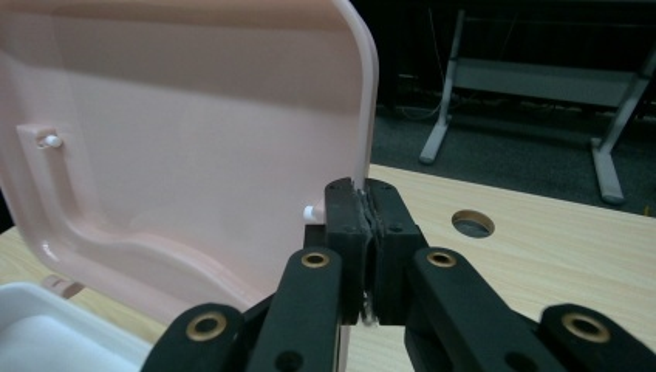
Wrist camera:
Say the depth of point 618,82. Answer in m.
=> Approx. 1.477 m
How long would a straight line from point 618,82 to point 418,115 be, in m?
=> Approx. 0.931 m
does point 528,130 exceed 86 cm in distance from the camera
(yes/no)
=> Yes
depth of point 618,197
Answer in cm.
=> Approx. 136.6 cm
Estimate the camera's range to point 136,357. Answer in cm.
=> Approx. 17.8 cm
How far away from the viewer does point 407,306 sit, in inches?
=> Approx. 3.1 in
